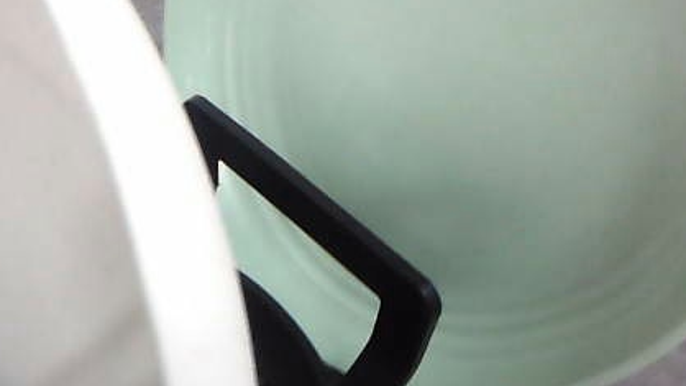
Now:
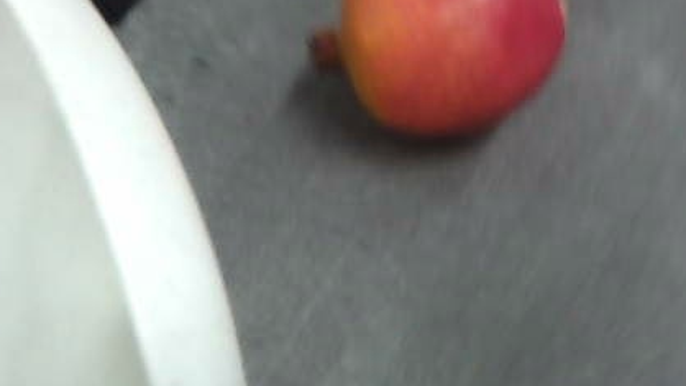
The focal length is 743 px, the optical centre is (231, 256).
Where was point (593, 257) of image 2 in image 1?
out of view
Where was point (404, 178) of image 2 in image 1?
out of view
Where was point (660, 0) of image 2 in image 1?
out of view
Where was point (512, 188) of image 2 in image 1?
out of view
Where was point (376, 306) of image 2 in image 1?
out of view
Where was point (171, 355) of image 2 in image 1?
moved
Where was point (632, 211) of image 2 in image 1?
out of view
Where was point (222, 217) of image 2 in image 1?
out of view
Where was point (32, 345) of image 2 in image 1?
out of view
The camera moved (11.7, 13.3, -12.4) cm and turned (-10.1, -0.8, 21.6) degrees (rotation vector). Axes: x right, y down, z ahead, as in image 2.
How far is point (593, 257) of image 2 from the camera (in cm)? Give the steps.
In image 1: out of view, so can't triangulate
Estimated depth ≈ 26.8 cm
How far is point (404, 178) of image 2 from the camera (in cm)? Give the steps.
In image 1: out of view, so can't triangulate
Estimated depth ≈ 29.8 cm
